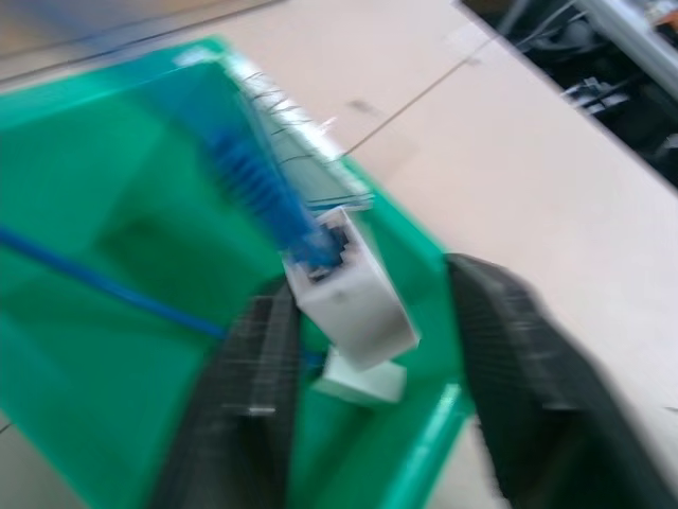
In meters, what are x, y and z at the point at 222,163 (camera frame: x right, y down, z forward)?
(-0.022, -0.018, 0.080)

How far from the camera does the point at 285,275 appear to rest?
0.10 metres

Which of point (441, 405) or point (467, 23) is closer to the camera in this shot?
point (441, 405)

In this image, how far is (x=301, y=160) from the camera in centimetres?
16.9

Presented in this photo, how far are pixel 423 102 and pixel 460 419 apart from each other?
284mm

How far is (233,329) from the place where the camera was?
0.08 metres

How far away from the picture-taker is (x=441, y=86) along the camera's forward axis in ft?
1.28

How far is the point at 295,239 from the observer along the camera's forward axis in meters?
0.09

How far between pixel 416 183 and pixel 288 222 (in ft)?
0.74

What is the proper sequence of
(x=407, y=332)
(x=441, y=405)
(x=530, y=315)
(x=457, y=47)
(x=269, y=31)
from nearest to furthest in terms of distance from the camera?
(x=530, y=315)
(x=407, y=332)
(x=441, y=405)
(x=269, y=31)
(x=457, y=47)

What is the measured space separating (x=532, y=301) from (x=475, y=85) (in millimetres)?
401

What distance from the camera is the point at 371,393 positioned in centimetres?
17.8

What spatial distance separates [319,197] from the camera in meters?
0.17

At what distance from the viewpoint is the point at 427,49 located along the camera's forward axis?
1.383 ft

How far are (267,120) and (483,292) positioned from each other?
120 millimetres

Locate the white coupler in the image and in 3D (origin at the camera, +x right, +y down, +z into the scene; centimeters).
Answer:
(350, 297), at (0.2, 0.9, 8.9)

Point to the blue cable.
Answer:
[264, 180]

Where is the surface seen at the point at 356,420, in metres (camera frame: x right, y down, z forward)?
(0.008, 0.073, 0.186)
